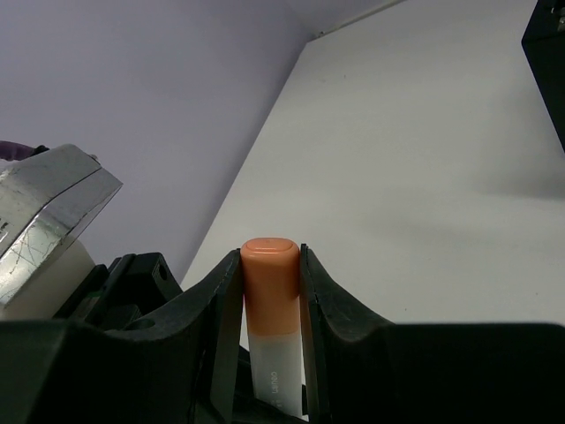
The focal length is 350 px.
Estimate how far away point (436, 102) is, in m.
0.372
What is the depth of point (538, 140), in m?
0.278
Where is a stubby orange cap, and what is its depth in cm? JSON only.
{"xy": [269, 260], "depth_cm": 12.8}
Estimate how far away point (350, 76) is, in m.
0.517
